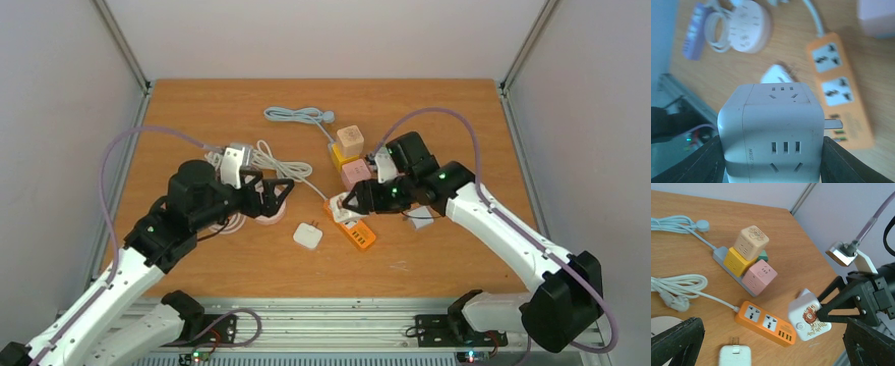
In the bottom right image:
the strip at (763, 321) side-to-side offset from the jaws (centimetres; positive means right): -2.3
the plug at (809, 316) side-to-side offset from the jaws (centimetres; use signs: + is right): +5.7
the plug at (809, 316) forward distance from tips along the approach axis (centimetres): 11.3
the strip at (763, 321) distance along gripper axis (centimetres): 20.0
